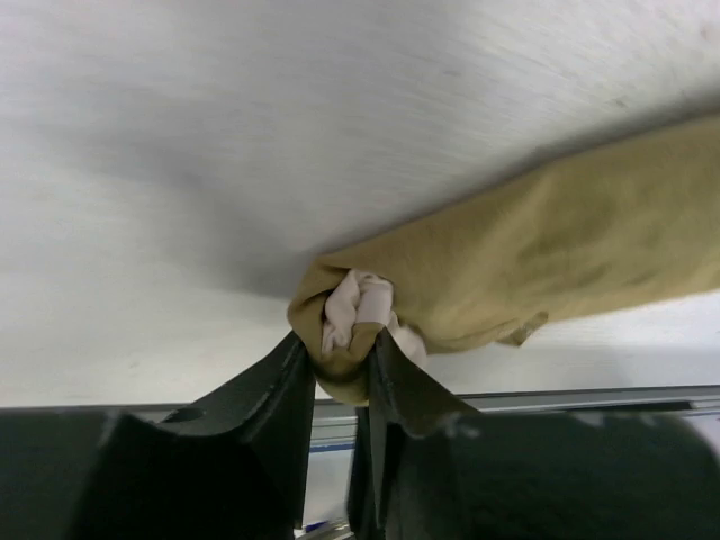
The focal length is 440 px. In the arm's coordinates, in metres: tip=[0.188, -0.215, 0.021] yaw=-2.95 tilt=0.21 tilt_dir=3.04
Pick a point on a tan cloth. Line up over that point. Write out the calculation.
Tan cloth: pixel (611, 227)
Where the gripper would land: (342, 325)
Offset right in the image ≈ 0.083 m
Offset up in the image ≈ 0.033 m
Image right, in the arm's axes = (cos(yaw), sin(yaw)) = (cos(-2.95), sin(-2.95)) = (-0.982, -0.190)
Image up, in the arm's axes = (-sin(yaw), cos(yaw)) = (0.190, -0.982)
Move = offset right × image right + offset up × image up = 0.083 × (-0.982, -0.190) + 0.033 × (0.190, -0.982) = (-0.075, -0.048) m
Target = tip + move = (0.188, -0.215) + (-0.075, -0.048) = (0.113, -0.263) m
Length of the move = √((-0.075)² + (-0.048)²) = 0.089 m
Lined up to begin with (within 0.02 m)? 0.089 ≥ 0.02, so no
